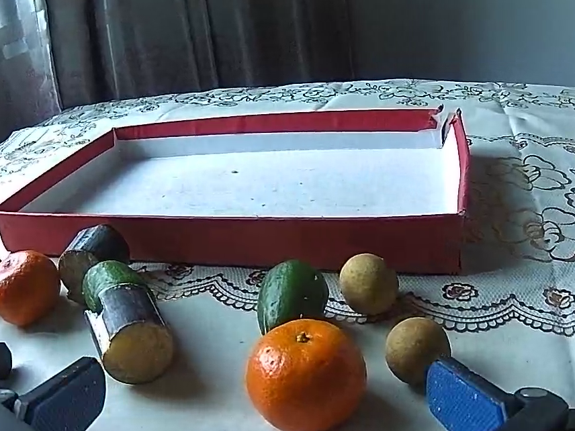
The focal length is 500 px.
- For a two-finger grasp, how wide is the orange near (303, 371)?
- Maybe 4.1 centimeters.
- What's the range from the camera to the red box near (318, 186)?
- The camera is 37.0 centimeters from the red box near (318, 186).
